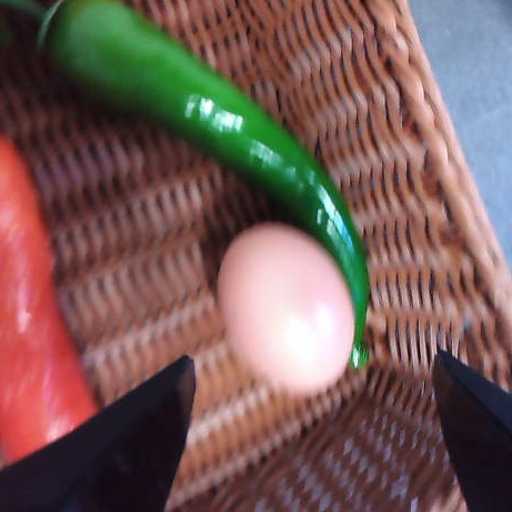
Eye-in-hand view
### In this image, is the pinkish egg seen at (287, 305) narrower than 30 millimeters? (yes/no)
no

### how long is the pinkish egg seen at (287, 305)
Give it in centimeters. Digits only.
6.4

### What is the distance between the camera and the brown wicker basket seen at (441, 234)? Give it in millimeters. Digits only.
183

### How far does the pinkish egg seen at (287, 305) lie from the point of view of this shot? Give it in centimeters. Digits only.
16.5

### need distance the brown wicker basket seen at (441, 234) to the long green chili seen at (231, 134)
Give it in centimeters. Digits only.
8.2

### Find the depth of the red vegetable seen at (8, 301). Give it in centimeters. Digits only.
14.6

